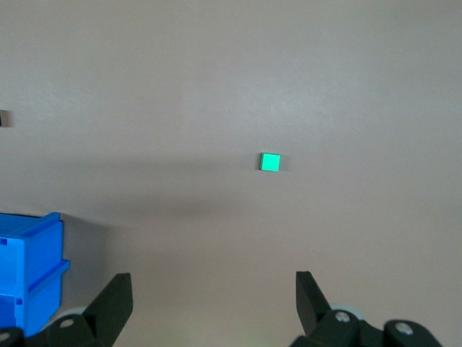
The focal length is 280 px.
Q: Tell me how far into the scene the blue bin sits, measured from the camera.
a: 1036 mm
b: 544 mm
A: b
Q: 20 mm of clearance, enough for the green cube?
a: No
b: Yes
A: a
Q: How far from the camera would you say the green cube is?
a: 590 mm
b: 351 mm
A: a
